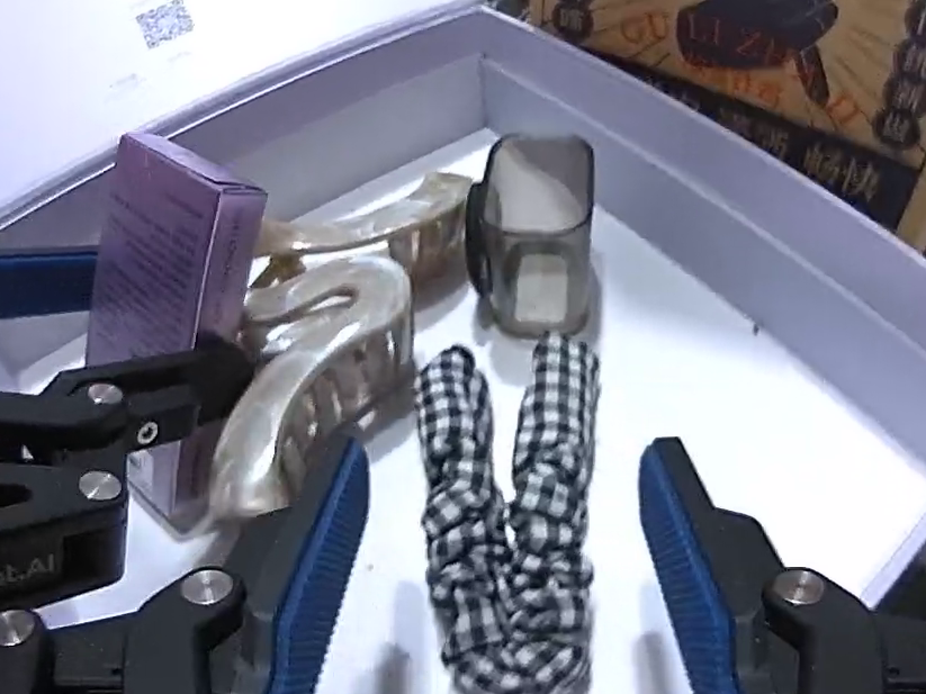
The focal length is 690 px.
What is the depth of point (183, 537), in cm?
16.2
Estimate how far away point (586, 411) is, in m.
0.169
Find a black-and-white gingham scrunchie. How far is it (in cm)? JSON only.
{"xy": [508, 574], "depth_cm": 13.2}
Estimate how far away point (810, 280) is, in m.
0.176
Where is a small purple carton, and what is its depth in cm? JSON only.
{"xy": [177, 249], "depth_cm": 14.6}
